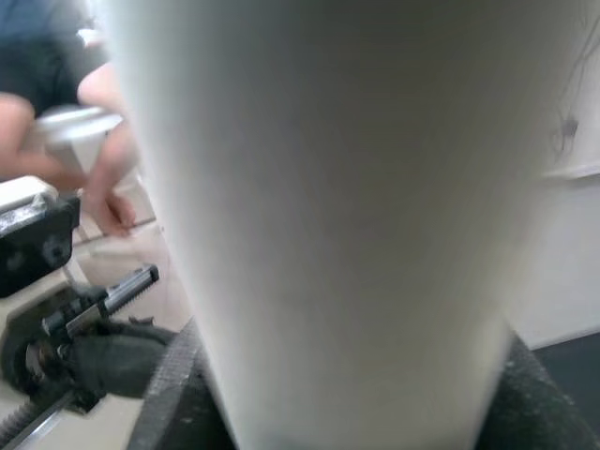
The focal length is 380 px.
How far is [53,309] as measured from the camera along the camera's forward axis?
0.20 meters

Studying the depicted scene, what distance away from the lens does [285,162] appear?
0.04 meters

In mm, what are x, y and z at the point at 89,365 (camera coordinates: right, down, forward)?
(-112, 77, 203)

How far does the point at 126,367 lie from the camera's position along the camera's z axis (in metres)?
0.20

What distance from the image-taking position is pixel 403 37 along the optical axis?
38mm

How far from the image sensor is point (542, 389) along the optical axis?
0.201 feet

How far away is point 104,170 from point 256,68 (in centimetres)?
110.1

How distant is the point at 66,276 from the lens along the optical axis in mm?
232

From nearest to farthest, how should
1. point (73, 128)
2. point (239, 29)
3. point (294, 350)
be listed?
point (239, 29) → point (294, 350) → point (73, 128)

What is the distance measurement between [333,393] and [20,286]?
199mm

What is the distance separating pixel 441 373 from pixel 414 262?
0.02 metres

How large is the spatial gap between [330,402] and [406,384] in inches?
0.51

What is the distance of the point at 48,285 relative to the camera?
20.6cm

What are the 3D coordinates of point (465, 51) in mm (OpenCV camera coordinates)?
(17, -18, 39)

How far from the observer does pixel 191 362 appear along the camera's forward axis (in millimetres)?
68

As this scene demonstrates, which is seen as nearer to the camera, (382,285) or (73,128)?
(382,285)

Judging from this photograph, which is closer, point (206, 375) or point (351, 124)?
point (351, 124)

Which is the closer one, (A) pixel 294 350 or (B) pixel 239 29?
(B) pixel 239 29

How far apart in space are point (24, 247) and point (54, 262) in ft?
0.07

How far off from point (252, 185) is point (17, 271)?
0.20 metres

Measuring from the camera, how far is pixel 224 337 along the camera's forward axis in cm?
6.2

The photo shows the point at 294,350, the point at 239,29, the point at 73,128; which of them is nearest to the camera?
the point at 239,29

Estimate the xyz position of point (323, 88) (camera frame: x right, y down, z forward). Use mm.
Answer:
(3, -14, 41)
